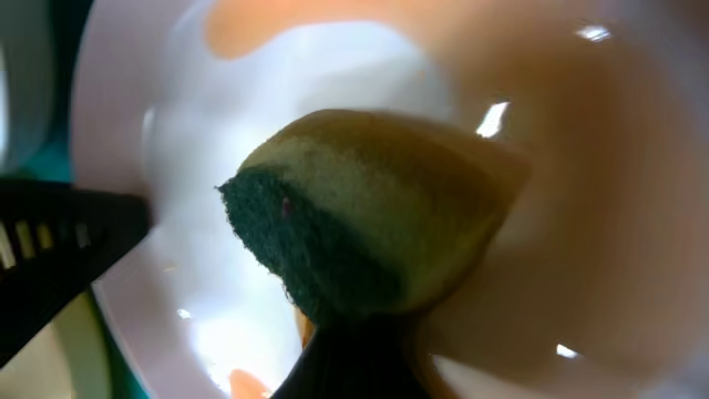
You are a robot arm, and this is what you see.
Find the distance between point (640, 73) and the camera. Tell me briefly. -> The camera is 62 mm from point (640, 73).
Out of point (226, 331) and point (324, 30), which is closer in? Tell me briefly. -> Point (324, 30) is nearer the lens.
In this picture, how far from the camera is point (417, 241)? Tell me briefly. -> 80 mm, roughly.
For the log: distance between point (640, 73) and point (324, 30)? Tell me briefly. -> Roughly 65 mm.
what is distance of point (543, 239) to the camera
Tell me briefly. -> Depth: 76 mm.
